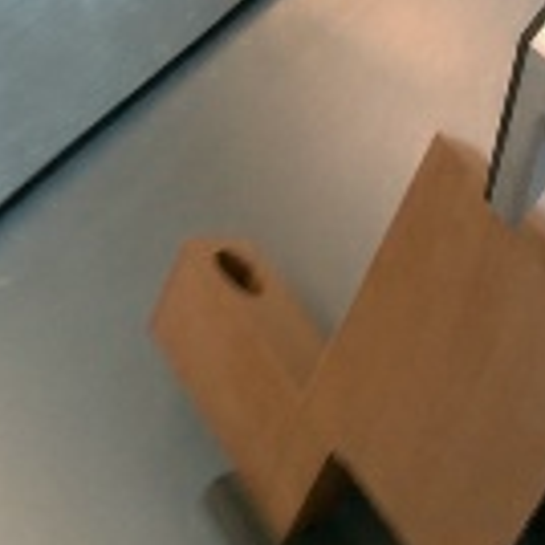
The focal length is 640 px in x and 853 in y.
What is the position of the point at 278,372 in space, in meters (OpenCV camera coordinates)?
(0.002, 0.022, 0.192)

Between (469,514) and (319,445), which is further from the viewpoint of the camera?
(319,445)

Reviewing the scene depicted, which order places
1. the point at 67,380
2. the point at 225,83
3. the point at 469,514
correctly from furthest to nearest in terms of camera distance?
1. the point at 225,83
2. the point at 67,380
3. the point at 469,514

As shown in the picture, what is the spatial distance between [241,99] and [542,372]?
0.19 metres

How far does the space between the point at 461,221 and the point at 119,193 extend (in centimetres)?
17.5

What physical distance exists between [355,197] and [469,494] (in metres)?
0.13

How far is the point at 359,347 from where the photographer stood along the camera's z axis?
0.17 metres

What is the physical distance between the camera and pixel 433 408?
0.16 meters

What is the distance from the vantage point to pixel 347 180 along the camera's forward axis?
27.2cm

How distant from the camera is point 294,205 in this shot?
27.1 cm

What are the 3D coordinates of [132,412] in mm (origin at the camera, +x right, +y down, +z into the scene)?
(-51, 38, 248)

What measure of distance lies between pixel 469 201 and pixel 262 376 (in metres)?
0.07

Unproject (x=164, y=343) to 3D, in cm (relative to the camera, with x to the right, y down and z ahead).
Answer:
(-3.5, 1.7, 22.0)

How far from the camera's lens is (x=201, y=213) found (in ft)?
0.91

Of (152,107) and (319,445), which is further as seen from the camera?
(152,107)

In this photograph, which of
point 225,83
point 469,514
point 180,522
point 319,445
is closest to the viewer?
point 469,514

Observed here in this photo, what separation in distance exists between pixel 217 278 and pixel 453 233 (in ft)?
0.27

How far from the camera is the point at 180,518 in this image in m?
0.23

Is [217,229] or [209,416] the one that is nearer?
[209,416]

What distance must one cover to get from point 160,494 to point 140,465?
0.01 meters

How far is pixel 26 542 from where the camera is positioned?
23.6 cm

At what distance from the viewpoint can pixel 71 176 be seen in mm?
295

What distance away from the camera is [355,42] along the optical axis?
301mm
